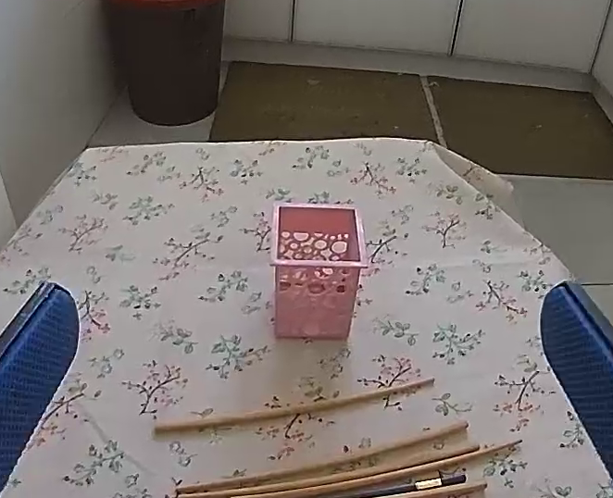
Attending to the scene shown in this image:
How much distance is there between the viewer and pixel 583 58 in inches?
52.23

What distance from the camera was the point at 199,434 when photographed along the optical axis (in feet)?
1.458

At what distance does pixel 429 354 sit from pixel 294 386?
126mm

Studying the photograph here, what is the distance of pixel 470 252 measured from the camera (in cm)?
61.4

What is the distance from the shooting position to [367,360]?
0.509 m

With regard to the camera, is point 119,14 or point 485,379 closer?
point 485,379

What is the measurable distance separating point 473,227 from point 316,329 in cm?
24.6

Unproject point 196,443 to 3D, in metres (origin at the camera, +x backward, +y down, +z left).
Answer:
(-0.438, 0.160, 0.087)

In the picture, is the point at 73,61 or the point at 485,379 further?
the point at 73,61

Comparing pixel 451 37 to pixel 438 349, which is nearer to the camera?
pixel 438 349

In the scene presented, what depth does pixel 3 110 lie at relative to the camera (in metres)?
0.757

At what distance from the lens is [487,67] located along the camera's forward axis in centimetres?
137.6

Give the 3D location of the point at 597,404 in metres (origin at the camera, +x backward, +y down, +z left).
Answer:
(-0.091, 0.030, -0.051)

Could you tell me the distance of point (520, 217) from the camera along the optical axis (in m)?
1.053

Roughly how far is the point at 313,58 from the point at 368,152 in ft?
2.498

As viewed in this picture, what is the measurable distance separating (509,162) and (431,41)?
38.1cm

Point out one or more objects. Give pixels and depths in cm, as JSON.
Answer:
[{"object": "chopsticks", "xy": [340, 495], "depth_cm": 41.2}, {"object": "bench", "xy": [92, 212], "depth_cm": 61.5}, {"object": "pink perforated square holder", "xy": [318, 270], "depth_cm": 45.9}]

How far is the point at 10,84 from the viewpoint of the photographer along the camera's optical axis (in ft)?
2.512
